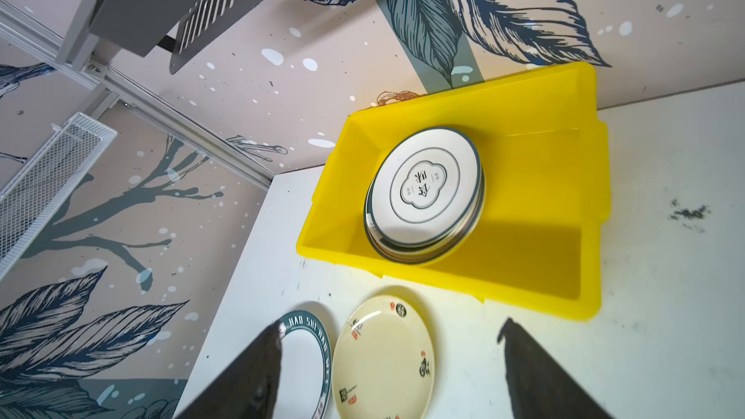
**Question:** If the yellow plastic bin near (528, 259) is the target, which direction of camera turn would worsen the aim, right or left?
**Answer:** left

**Question:** Would shoving the yellow plastic bin near (528, 259) leftward bring it closer to the middle of the picture?
**Answer:** yes

